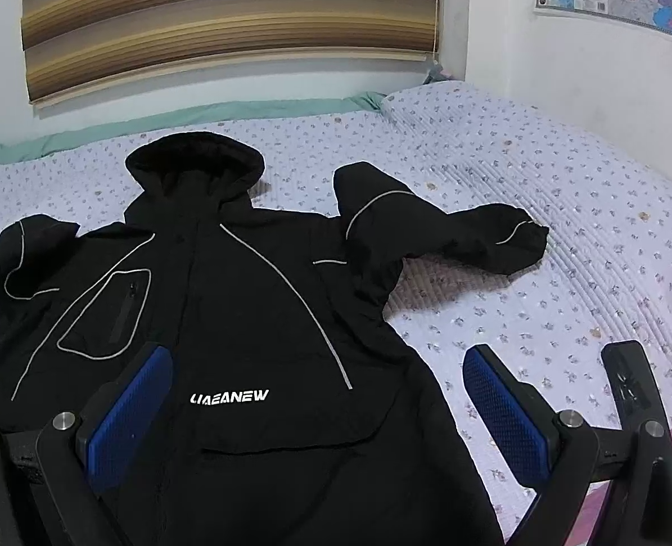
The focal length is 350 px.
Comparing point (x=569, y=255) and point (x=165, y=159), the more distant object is point (x=165, y=159).
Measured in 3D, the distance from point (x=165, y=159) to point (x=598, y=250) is 776 millimeters.
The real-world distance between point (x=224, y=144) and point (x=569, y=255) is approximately 634 millimeters.
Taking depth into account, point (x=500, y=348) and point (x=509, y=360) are 19 millimeters apart.
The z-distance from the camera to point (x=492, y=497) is 223 millimeters.
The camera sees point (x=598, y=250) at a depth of 411 millimeters.
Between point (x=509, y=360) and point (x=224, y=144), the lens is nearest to point (x=509, y=360).
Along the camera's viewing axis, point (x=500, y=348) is 359 millimeters out.
